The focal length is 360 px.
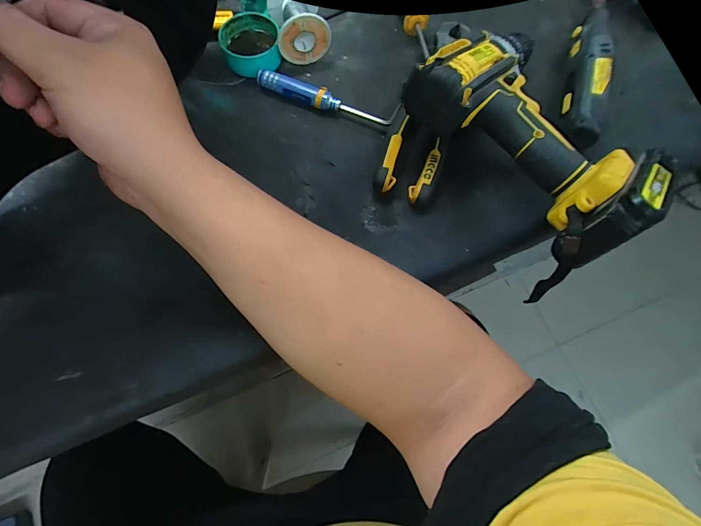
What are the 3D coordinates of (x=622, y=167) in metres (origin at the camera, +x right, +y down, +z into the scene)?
(0.204, -0.072, 0.269)

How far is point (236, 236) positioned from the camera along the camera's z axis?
0.21 m

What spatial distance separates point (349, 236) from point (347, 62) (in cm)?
20.9

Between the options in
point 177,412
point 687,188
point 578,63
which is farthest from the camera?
point 687,188

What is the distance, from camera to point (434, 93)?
0.27m

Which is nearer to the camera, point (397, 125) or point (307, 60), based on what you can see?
point (397, 125)

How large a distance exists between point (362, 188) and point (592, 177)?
185mm

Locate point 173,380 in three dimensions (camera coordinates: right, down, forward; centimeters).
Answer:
(-14.2, 9.4, 28.7)

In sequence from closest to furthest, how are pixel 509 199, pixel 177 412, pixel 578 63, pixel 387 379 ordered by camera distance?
pixel 387 379 < pixel 509 199 < pixel 578 63 < pixel 177 412

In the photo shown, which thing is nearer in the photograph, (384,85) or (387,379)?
(387,379)

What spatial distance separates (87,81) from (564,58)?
0.45 metres

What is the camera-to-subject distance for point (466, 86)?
0.884 feet

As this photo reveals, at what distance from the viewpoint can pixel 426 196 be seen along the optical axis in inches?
12.65

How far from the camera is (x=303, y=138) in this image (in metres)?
0.36

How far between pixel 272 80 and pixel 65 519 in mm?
550

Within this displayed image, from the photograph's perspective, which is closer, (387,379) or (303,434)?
(387,379)

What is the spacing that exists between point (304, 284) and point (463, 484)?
14.4 centimetres

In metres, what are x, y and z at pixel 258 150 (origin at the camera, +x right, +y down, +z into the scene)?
(-0.089, -0.108, 0.344)

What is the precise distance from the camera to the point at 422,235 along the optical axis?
32.8 centimetres

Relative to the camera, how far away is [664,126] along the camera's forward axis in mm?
379

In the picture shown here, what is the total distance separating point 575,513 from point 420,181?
0.25 meters

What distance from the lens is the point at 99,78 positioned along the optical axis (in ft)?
0.62

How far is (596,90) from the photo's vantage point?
0.35 m
